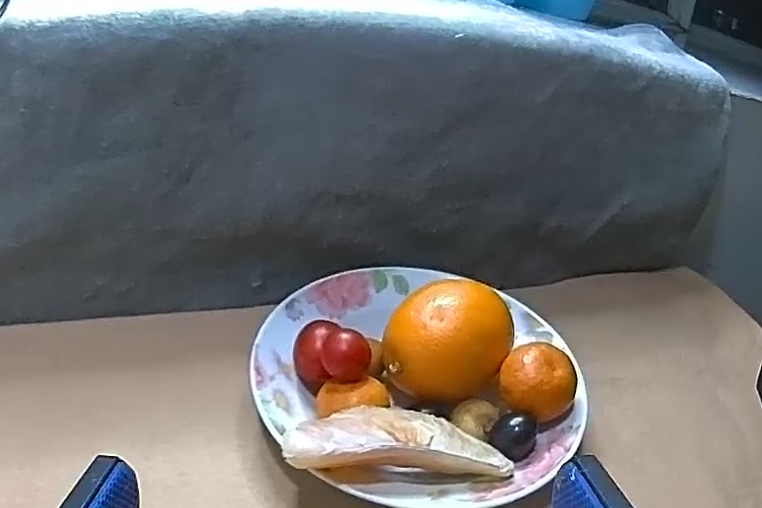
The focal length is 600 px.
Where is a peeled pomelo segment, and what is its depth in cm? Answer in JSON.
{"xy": [393, 444], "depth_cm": 25.0}
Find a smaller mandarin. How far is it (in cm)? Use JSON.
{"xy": [351, 398], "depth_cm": 28.7}
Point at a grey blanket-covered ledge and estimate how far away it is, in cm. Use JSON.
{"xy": [182, 119], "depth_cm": 30.4}
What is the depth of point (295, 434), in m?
0.236
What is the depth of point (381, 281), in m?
0.380
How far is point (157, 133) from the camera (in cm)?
30.3
